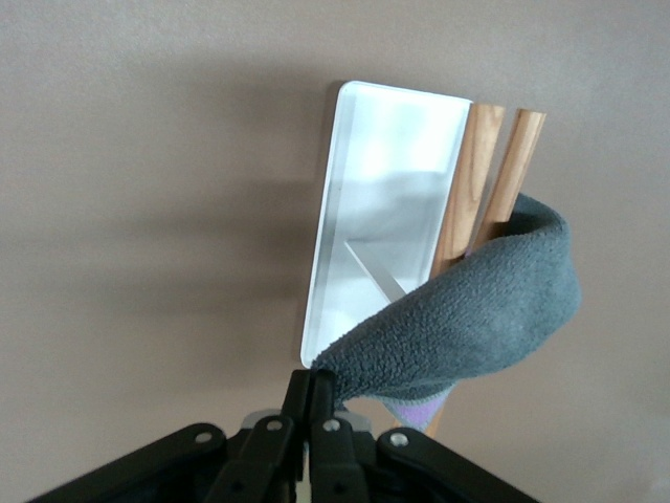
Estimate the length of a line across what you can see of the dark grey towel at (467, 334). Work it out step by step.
True span ~ 4.9 cm
Endpoints: (426, 282), (497, 371)
Apparent span = sqrt((497 - 426)**2 + (371 - 282)**2) = 114 px
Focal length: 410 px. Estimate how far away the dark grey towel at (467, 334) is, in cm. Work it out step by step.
Depth = focal length * true span / apparent span = 410 * 4.9 / 114 = 17.6 cm
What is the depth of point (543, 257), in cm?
18.5
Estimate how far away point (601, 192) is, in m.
0.373
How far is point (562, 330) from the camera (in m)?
0.437
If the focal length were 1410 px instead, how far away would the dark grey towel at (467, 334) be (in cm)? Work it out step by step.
Depth = focal length * true span / apparent span = 1410 * 4.9 / 114 = 60.6 cm
